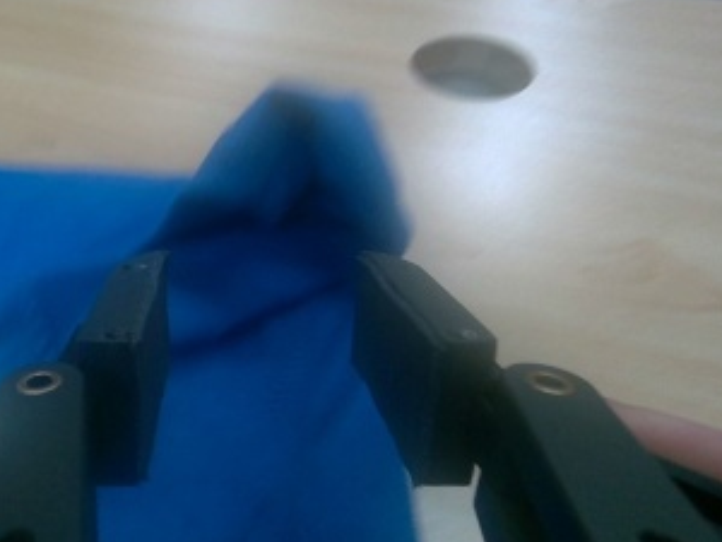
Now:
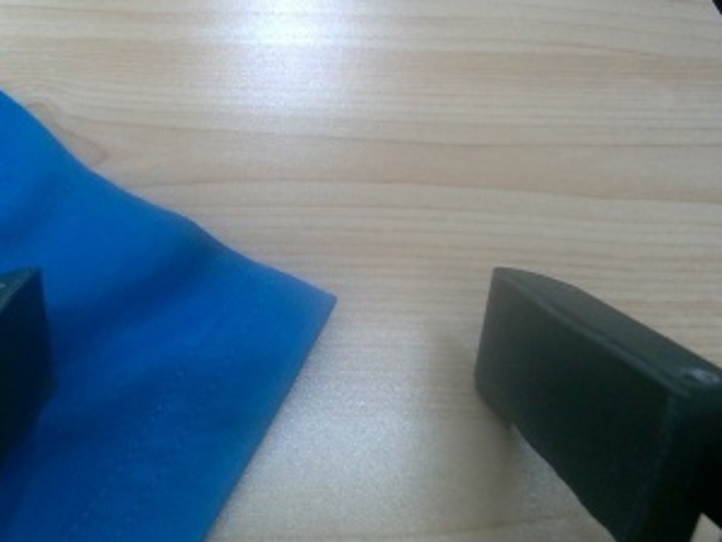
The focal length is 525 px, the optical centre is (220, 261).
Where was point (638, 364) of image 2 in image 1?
on the gripper
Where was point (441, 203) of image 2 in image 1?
out of view
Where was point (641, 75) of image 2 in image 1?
out of view
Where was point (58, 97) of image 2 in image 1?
[659, 239]
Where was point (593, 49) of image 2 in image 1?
out of view
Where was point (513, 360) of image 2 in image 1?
on the gripper
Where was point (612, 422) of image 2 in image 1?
on the gripper
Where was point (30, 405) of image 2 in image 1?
on the gripper
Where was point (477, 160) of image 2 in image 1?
out of view
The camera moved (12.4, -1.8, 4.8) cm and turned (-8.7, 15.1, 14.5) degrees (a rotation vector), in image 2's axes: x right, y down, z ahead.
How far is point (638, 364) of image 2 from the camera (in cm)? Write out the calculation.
Match in image 1: it moves with the camera, so can't triangulate
Estimated depth ≈ 6.0 cm
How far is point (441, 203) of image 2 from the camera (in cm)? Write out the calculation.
Match in image 1: out of view, so can't triangulate
Estimated depth ≈ 12.1 cm
